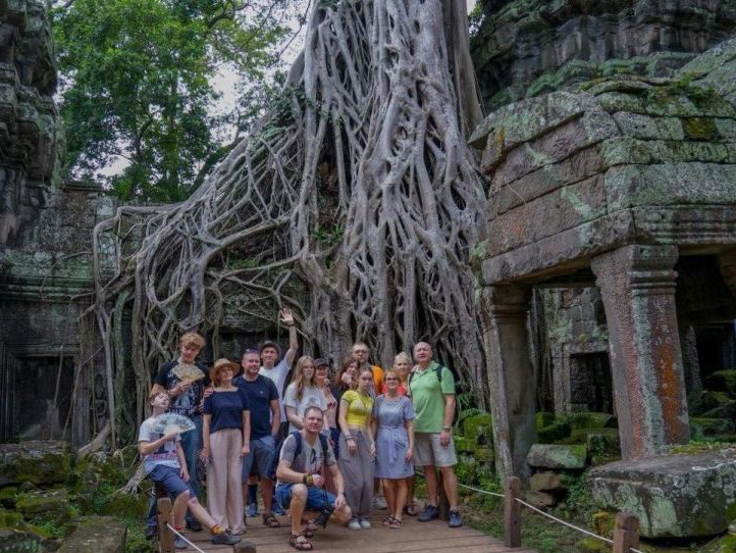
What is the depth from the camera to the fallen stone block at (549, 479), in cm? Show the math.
Opposite edges: (529, 483), (565, 479)
Physical span parallel to the image plane ≈ 25.8 cm
Span in pixels = √((565 - 529)² + (483 - 479)²) = 36 px
Focal length ≈ 750 px
Distance from the camera = focal length · physical span / span in pixels = 750 · 25.8 / 36 = 537.5 cm
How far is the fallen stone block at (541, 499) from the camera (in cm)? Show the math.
Opposite edges: (525, 496), (557, 501)
Physical span parallel to the image plane ≈ 23.3 cm
Span in pixels = √((557 - 525)² + (501 - 496)²) = 32 px
Distance from the camera = focal length · physical span / span in pixels = 750 · 23.3 / 32 = 546.1 cm
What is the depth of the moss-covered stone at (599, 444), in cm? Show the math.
Opposite edges: (582, 443), (619, 443)
Physical span parallel to the image plane ≈ 27.0 cm
Span in pixels = 619 - 582 = 37 px
Distance from the camera = focal length · physical span / span in pixels = 750 · 27.0 / 37 = 547.3 cm
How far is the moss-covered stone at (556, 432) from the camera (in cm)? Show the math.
Opposite edges: (537, 432), (571, 432)
Physical span parallel to the image plane ≈ 27.0 cm
Span in pixels = 571 - 537 = 34 px
Distance from the camera = focal length · physical span / span in pixels = 750 · 27.0 / 34 = 595.6 cm
